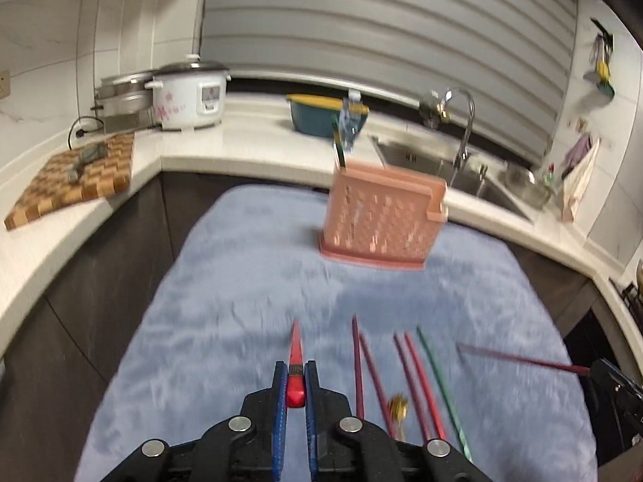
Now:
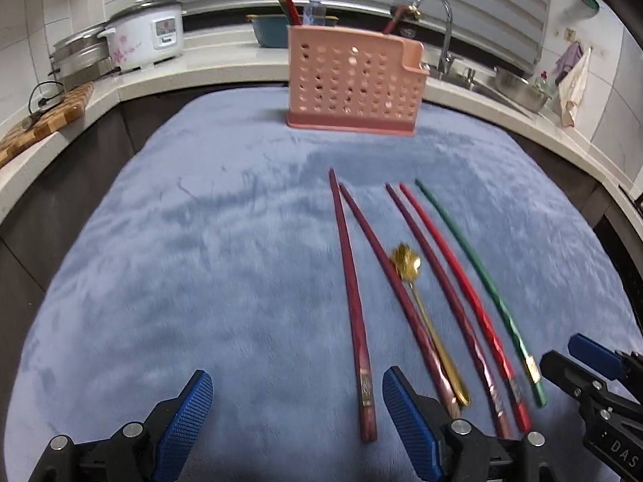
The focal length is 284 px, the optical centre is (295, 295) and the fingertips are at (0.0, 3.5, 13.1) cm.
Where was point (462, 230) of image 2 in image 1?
[445, 375]
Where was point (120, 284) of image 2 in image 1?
[197, 405]
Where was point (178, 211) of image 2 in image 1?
[235, 343]
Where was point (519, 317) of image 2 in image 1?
[473, 442]
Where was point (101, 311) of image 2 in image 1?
[183, 424]
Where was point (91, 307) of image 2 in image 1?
[172, 418]
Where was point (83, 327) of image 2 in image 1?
[166, 433]
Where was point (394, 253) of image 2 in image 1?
[392, 400]
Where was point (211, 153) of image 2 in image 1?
[257, 280]
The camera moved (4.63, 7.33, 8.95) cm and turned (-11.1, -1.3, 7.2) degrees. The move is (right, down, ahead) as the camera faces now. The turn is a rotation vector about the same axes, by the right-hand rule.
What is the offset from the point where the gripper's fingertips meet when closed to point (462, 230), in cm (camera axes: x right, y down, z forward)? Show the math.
In image 1: (445, 375)
Lens distortion: too large to triangulate
Depth ≈ 22.2 cm
Right of the camera ≈ 15.3 cm
Down from the camera ≈ -5.9 cm
From the fingertips = (right, down, depth) − fingertips = (15.3, -5.9, 22.2) − (0.0, 3.5, 13.1) = (15.3, -9.4, 9.1) cm
If I closed now, would that point be between the fingertips? no
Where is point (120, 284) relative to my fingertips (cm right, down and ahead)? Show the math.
In image 1: (197, 405)
Lens distortion: too large to triangulate
Depth ≈ 17.6 cm
Right of the camera ≈ -12.5 cm
Down from the camera ≈ -0.7 cm
From the fingertips = (right, down, depth) − fingertips = (-12.5, -0.7, 17.6) − (0.0, 3.5, 13.1) = (-12.5, -4.2, 4.5) cm
If I closed now, would that point be between the fingertips? no
